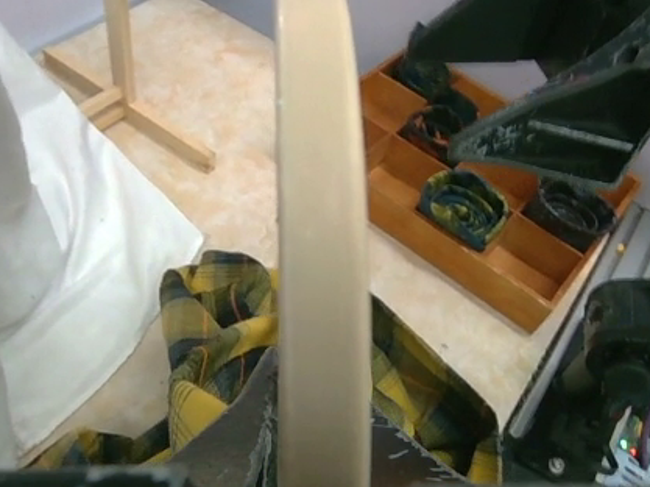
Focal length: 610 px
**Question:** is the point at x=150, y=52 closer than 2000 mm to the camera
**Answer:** yes

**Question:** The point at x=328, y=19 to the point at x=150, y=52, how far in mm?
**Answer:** around 824 mm

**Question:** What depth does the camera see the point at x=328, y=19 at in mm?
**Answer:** around 71 mm

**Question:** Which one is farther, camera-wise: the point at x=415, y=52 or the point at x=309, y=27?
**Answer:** the point at x=415, y=52

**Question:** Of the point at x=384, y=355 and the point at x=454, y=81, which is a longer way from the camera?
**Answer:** the point at x=454, y=81

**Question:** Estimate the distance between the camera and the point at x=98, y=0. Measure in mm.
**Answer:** around 870 mm

